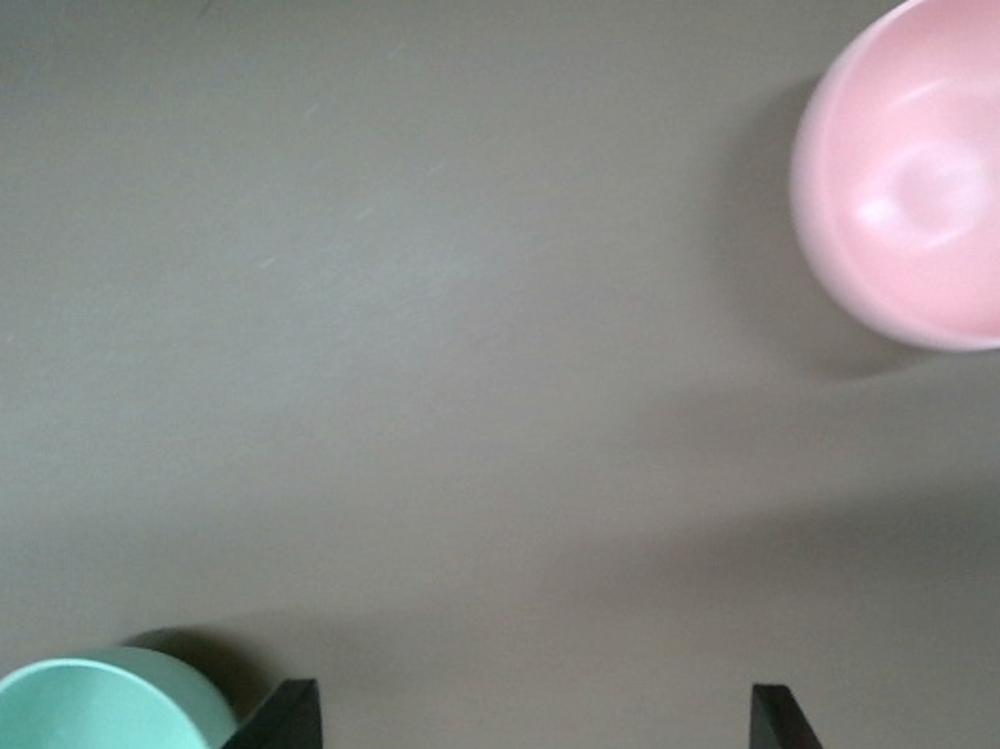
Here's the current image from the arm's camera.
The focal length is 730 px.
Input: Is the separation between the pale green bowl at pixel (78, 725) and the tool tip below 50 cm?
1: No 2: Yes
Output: 2: Yes
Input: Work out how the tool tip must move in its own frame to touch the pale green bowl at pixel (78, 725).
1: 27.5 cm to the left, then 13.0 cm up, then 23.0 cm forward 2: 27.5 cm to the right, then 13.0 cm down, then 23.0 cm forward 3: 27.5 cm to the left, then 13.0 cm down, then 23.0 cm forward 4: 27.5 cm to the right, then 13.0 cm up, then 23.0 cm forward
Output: 3: 27.5 cm to the left, then 13.0 cm down, then 23.0 cm forward
